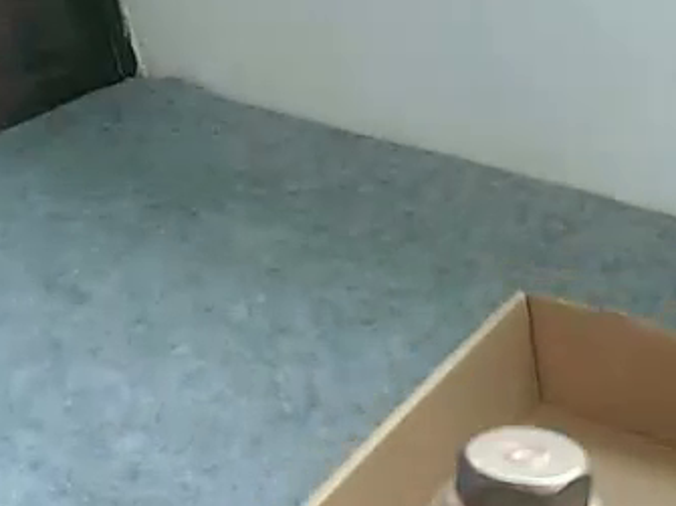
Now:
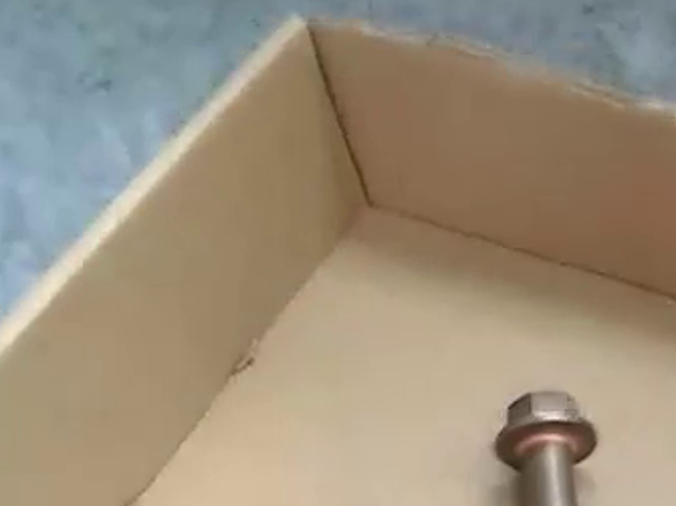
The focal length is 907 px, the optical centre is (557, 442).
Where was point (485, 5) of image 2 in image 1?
[613, 287]
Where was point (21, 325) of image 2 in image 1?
[378, 443]
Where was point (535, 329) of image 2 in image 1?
[645, 481]
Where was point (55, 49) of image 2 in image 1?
[332, 298]
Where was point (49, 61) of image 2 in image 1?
[329, 305]
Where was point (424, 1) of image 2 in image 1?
[573, 283]
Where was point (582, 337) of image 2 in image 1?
[675, 487]
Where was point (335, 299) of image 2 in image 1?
hidden
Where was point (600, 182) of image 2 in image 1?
out of view
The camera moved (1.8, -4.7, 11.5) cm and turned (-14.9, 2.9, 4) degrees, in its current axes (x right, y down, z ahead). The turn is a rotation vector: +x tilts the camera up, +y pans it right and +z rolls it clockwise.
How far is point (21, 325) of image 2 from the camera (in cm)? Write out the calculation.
In image 1: (378, 443)
Lens distortion: small
With the camera's turn undone = (378, 443) rotated by (14.9, -2.9, -4) degrees = (315, 215)
Parallax in x = 315 - 21 = 294 px
Pixels from centre = 315 - 557 = -242 px
Depth = (focal length · move right - pixels from centre · move ahead) / parallax = (907 · 1.8 - (-242) · 11.5) / 294 = (1632.6 - (-2783)) / 294 = 4415.6 / 294 = 15.0 cm
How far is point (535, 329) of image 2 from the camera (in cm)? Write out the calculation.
In image 1: (645, 481)
Lens distortion: small
With the camera's turn undone = (645, 481) rotated by (14.9, -2.9, -4) degrees = (594, 238)
Parallax in y = 238 - 329 = -91 px
Pixels from centre = 238 - 442 = -204 px
Depth = (focal length · move down - pixels from centre · move ahead) / parallax = (907 · (-4.7) - (-204) · 11.5) / (-91) = (-4262.9 - (-2346)) / (-91) = -1916.9 / (-91) = 21.1 cm
